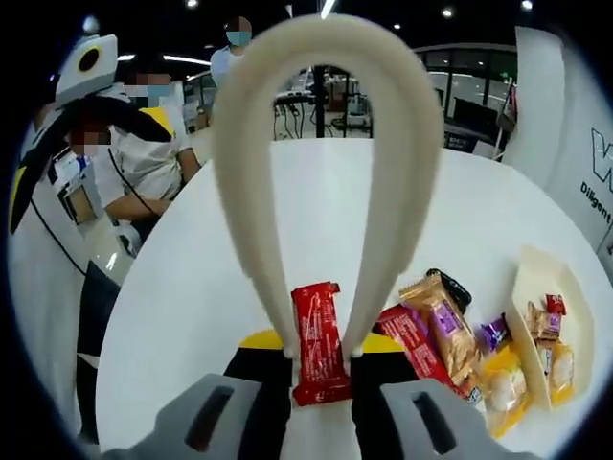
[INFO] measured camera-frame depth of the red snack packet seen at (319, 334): 0.11 meters
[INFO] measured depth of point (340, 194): 0.27 meters
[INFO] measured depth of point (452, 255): 0.18 meters
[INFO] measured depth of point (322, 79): 0.61 meters
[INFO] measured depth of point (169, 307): 0.14 meters
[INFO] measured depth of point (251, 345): 0.08 meters
